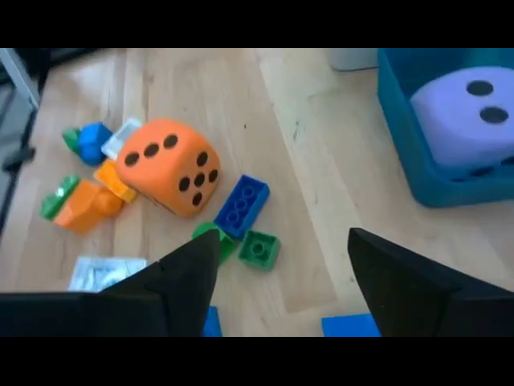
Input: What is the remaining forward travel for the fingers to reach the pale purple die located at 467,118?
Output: 0.101m
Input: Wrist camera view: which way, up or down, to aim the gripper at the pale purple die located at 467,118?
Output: Up
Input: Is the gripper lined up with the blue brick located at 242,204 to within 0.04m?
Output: No
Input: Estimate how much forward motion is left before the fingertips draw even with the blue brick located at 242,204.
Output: 0.158m
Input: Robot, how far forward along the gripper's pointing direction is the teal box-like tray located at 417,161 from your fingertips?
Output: 0.120m
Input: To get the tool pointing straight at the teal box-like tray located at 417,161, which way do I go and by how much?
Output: 0.126m right, 0.005m up
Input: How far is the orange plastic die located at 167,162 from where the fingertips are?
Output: 0.173m
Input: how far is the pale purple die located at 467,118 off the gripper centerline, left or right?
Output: 0.145m right
